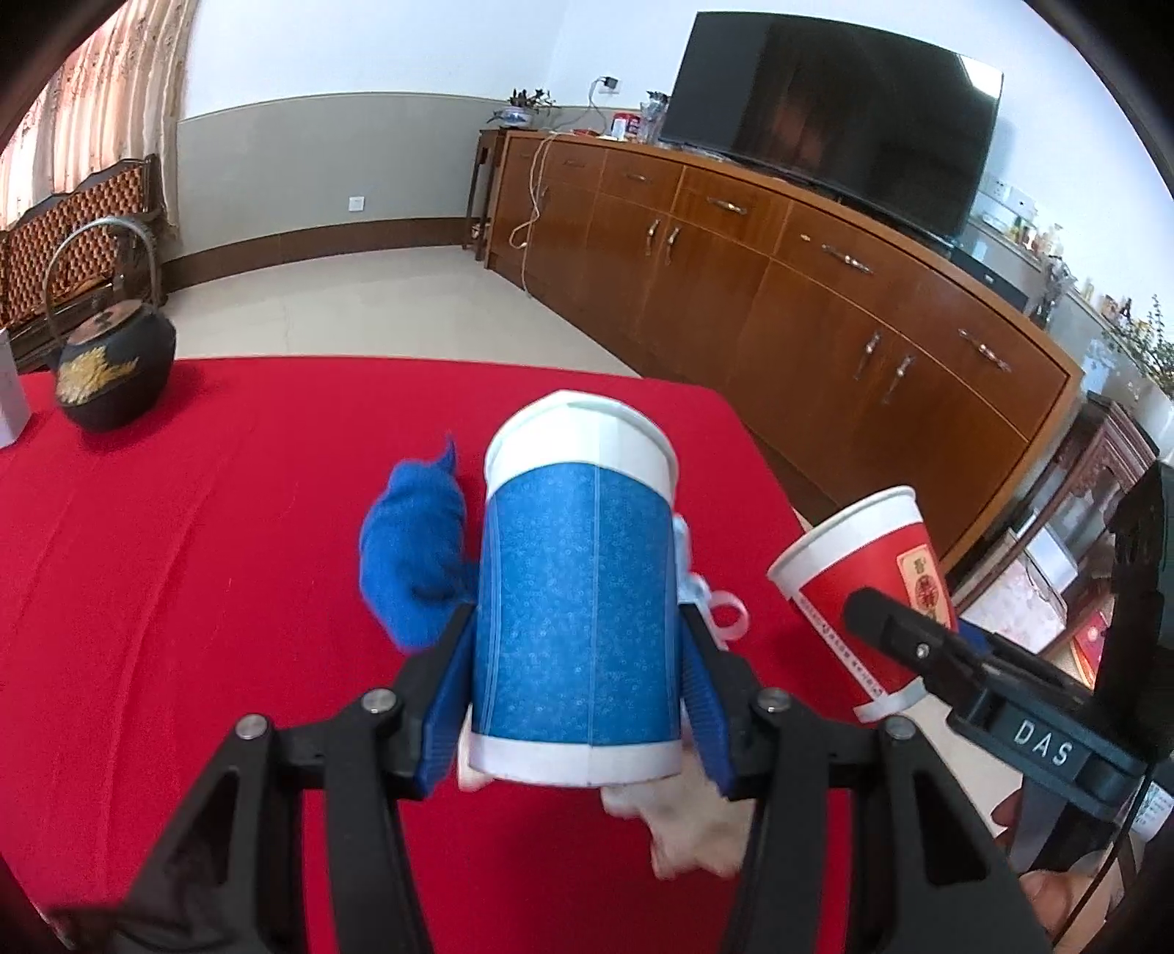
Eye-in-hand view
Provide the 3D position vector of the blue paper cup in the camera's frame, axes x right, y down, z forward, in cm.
(0.1, 3.3, 8.4)
